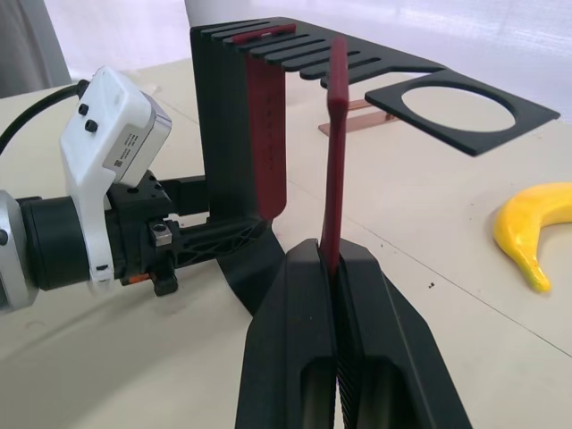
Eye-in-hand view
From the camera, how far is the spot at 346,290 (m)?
0.069 metres
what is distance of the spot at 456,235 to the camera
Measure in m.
0.305 metres
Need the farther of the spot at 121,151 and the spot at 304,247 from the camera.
the spot at 121,151
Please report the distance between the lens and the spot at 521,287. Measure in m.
0.263 metres
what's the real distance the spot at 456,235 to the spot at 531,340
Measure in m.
0.100 metres
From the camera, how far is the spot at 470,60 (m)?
0.678 metres
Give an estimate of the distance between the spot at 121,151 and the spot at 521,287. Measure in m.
0.282 metres
